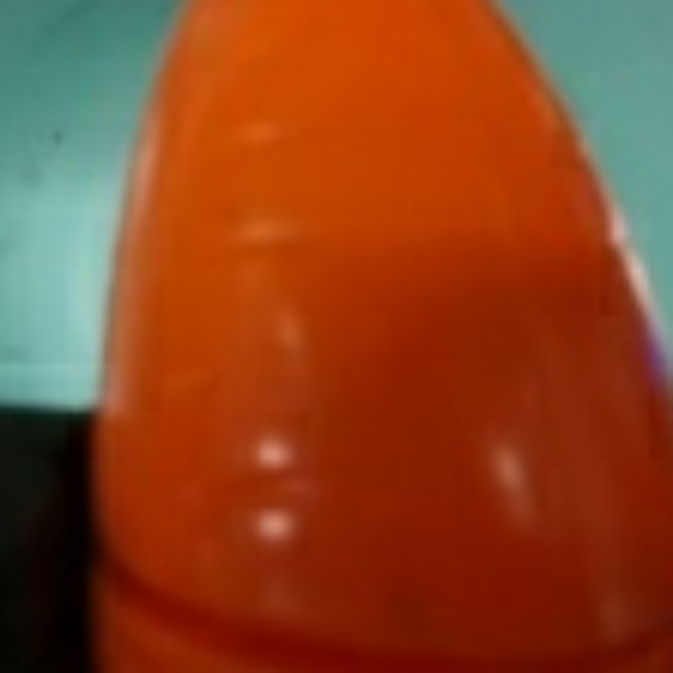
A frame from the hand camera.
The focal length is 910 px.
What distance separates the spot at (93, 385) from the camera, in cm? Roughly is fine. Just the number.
16
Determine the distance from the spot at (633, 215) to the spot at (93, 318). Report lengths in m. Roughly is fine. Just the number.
0.09
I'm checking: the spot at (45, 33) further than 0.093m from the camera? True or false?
true
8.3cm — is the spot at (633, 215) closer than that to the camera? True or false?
false
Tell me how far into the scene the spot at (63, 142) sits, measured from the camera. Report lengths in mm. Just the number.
157
